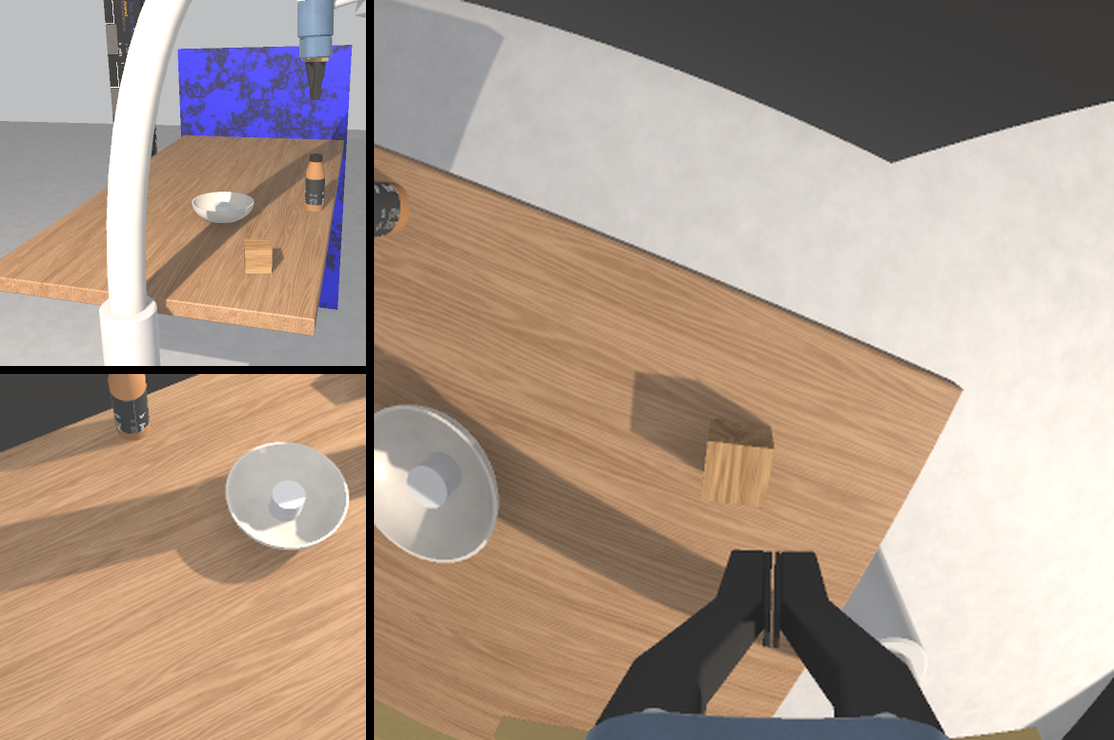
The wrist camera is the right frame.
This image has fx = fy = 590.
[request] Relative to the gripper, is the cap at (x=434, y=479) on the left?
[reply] yes
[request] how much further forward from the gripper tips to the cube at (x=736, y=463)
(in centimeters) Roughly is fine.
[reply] 26 centimeters
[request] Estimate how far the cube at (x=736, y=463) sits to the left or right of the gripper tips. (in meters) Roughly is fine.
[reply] 0.03 meters left
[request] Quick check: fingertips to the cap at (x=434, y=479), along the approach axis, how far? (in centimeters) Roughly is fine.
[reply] 25 centimeters
